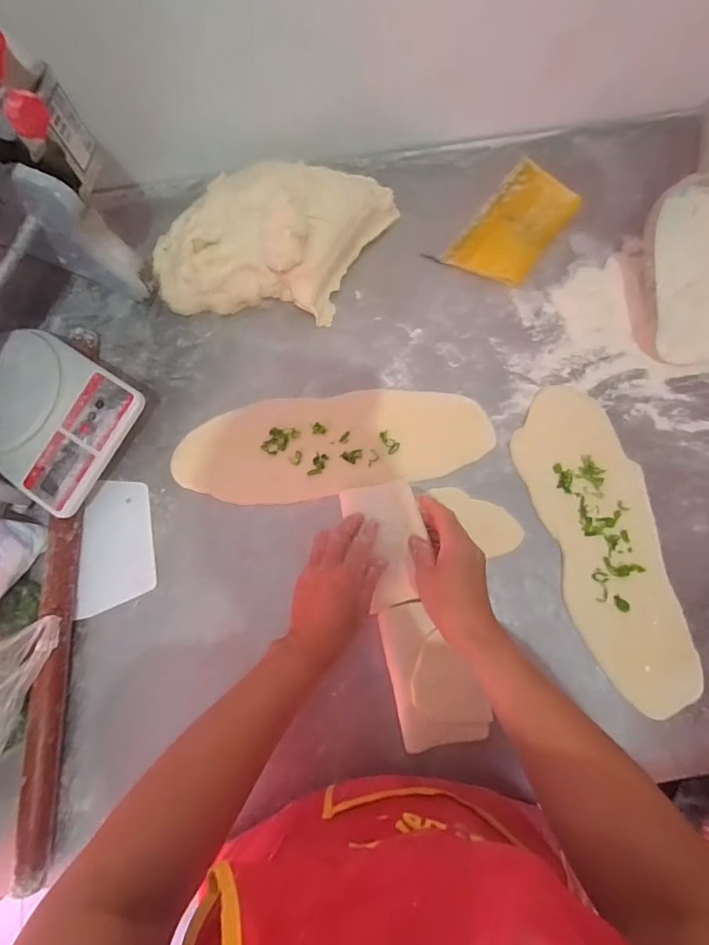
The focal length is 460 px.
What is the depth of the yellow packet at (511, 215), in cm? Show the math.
Opposite edges: (555, 177), (476, 275)
Physical span ≈ 16.0 cm
Apparent span = √((555 − 476)² + (275 − 177)²) = 126 px
Depth = focal length × physical span / apparent span = 460 × 16.0 / 126 = 58.4 cm
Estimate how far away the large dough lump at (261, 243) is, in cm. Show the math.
Opposite edges: (160, 295), (391, 191)
Physical span ≈ 29.8 cm
Apparent span = √((391 − 160)² + (295 − 191)²) = 253 px
Depth = focal length × physical span / apparent span = 460 × 29.8 / 253 = 54.2 cm
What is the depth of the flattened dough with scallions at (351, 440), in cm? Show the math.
Opposite edges: (170, 461), (493, 430)
Physical span ≈ 37.4 cm
Apparent span = √((493 − 170)² + (461 − 430)²) = 324 px
Depth = focal length × physical span / apparent span = 460 × 37.4 / 324 = 53.1 cm
